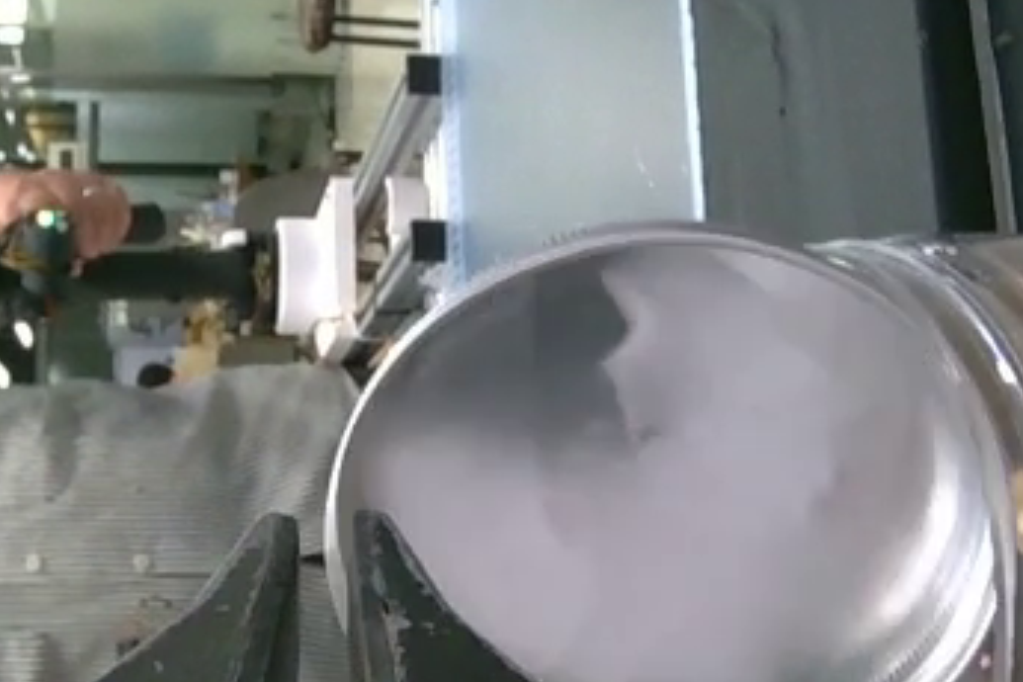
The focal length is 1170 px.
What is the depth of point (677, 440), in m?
0.164
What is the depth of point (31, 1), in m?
4.930
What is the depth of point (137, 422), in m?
1.037
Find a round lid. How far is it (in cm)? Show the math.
Pixel: (671, 455)
Edge pixels: (397, 347), (985, 630)
Size in pixels = √((985 - 397)² + (630 - 347)²) = 653 px
Physical size ≈ 9.2 cm
Distance = focal length × physical size / size in pixels = 1170 × 9.2 / 653 = 16.5 cm
